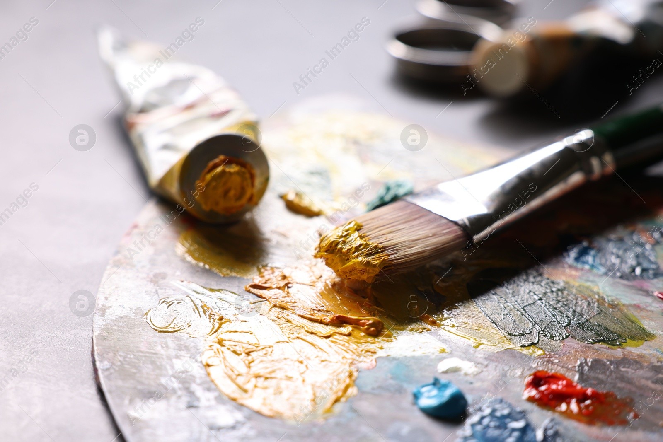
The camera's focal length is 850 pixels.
Q: i need the depth for the brush bristles
A: Estimated at 0.191 meters.
Q: Can I get the width of the aluminum paint tube at pixel (187,130)?
A: Roughly 0.033 meters.
Q: How long is the red paint blob at pixel (577,400) from one end to the other?
A: It comes to about 0.023 meters.
